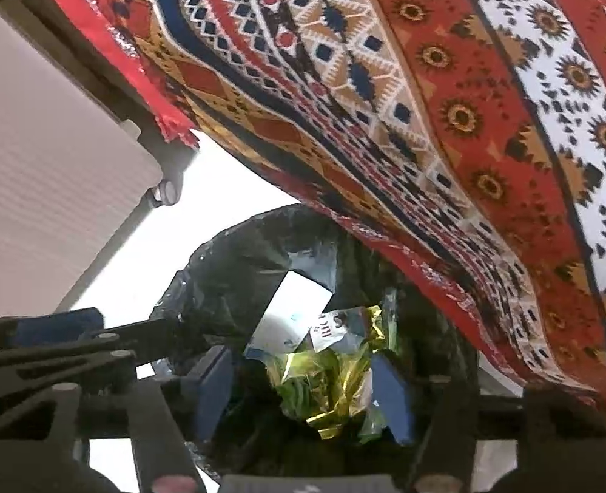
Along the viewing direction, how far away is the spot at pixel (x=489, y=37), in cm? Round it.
13
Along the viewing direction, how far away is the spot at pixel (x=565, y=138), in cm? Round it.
12
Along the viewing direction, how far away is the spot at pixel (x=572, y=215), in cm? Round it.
12
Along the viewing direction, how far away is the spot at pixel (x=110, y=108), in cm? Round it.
73
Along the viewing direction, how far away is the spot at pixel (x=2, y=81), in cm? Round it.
47
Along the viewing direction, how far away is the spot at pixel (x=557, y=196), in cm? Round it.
12
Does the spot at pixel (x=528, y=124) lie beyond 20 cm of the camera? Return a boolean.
false
